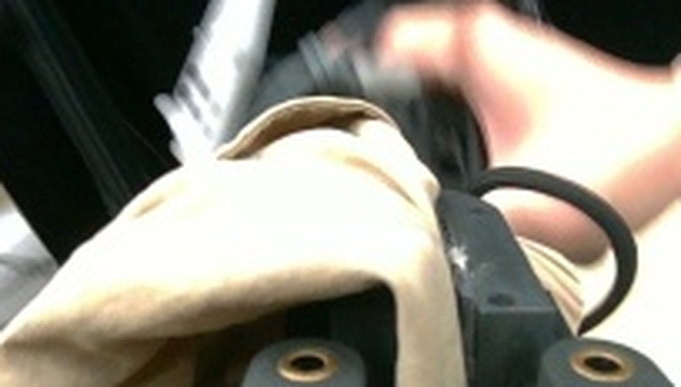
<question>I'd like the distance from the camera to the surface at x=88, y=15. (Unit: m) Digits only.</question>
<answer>1.448</answer>
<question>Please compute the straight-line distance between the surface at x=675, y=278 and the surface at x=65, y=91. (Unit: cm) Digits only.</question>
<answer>127.3</answer>
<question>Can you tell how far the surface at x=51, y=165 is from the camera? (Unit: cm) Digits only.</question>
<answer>153.4</answer>
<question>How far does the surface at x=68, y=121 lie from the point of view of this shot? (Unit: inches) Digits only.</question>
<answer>58.7</answer>
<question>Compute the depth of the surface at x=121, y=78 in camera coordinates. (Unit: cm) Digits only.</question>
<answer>150.7</answer>
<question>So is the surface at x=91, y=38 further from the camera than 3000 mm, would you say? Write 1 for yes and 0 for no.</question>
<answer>0</answer>
